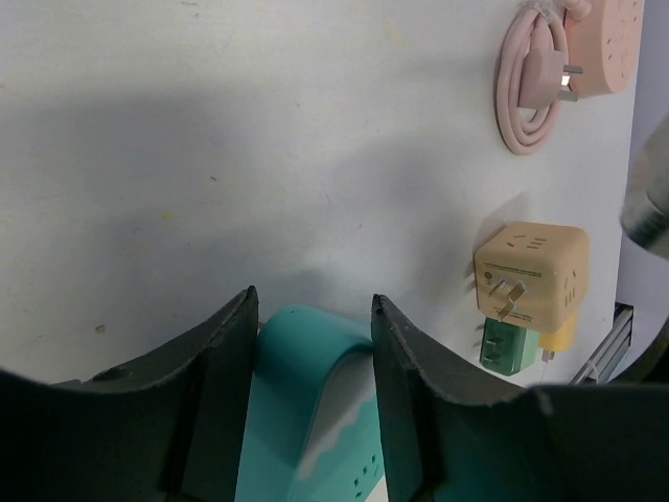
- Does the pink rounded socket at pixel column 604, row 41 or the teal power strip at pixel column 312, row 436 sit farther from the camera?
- The pink rounded socket lies farther out.
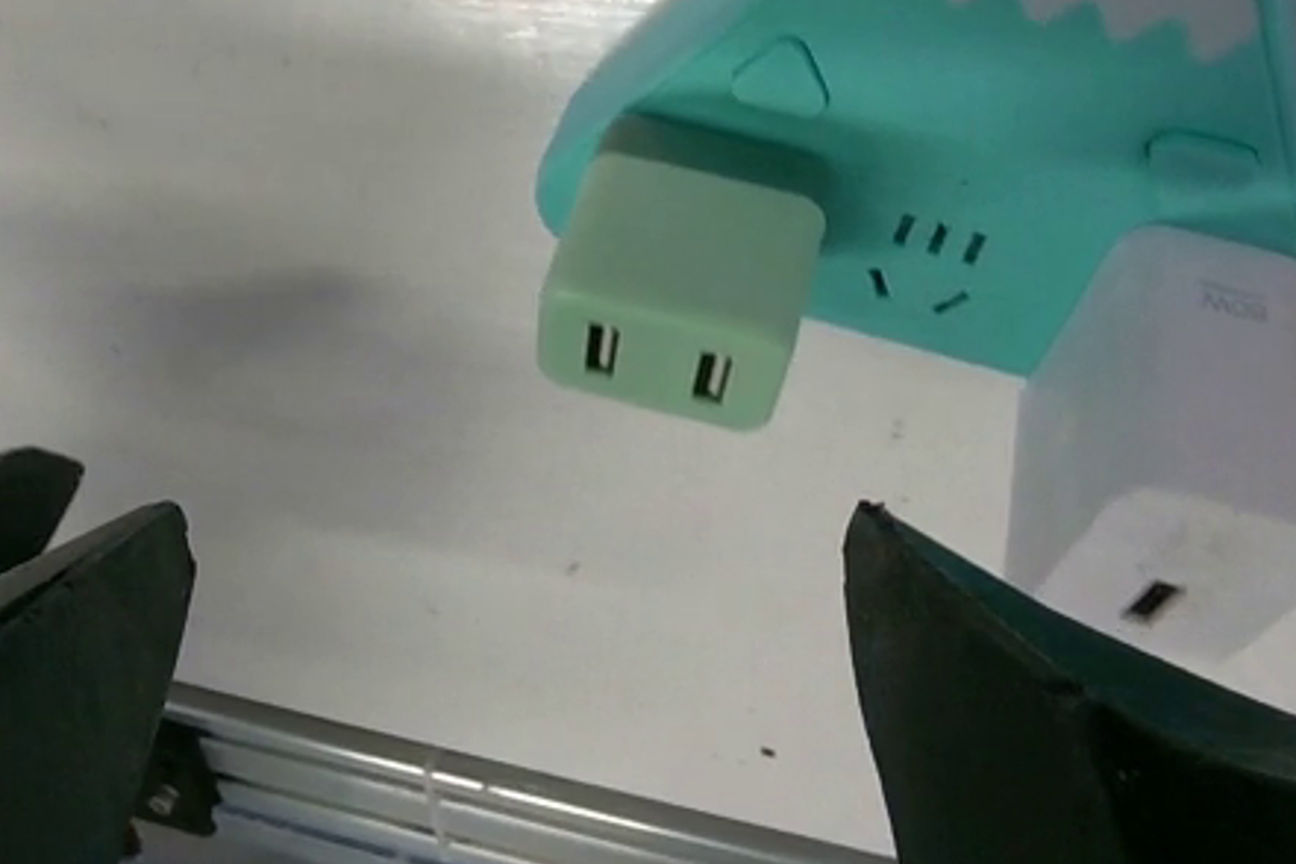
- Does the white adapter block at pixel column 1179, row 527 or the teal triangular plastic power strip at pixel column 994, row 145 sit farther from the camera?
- The teal triangular plastic power strip lies farther out.
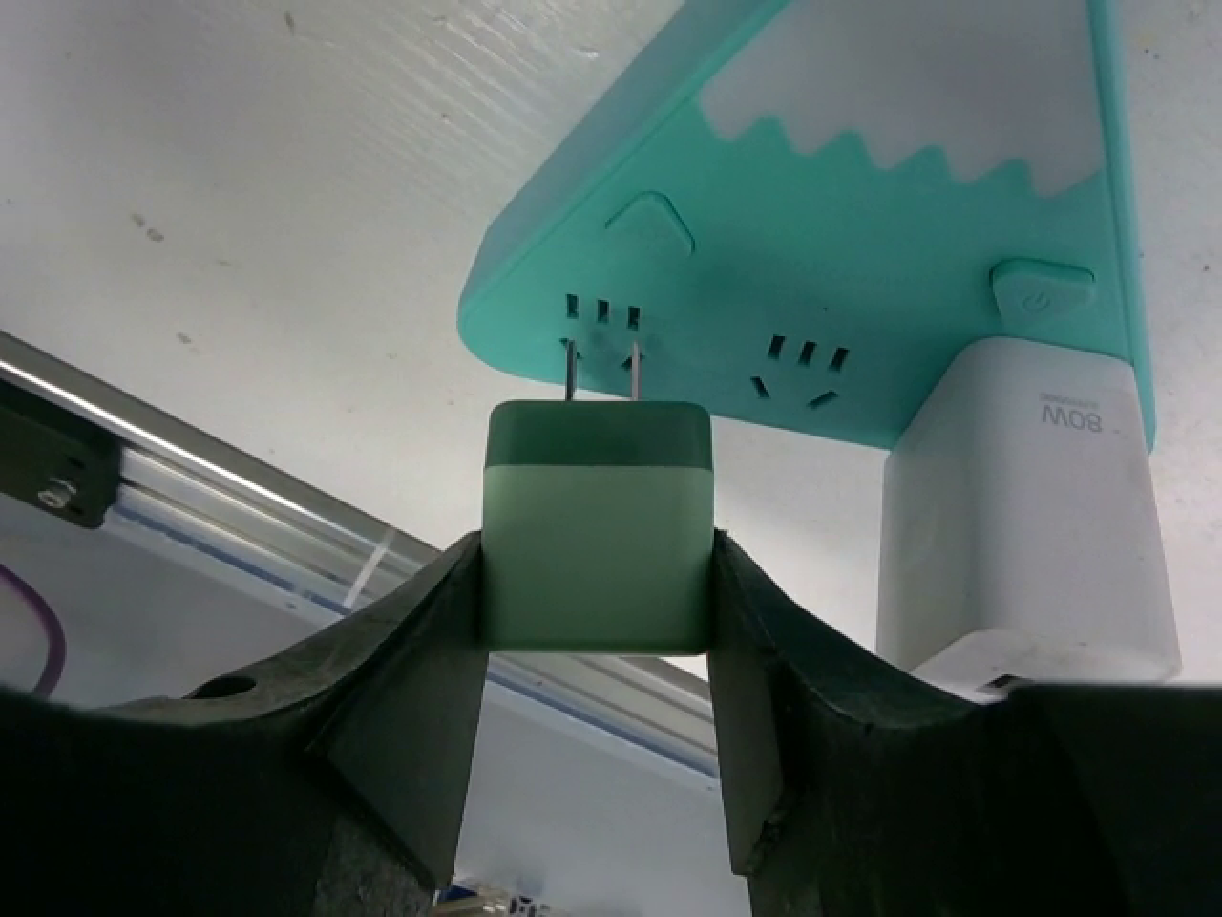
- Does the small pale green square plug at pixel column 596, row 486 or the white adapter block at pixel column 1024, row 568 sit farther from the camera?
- The small pale green square plug lies farther out.
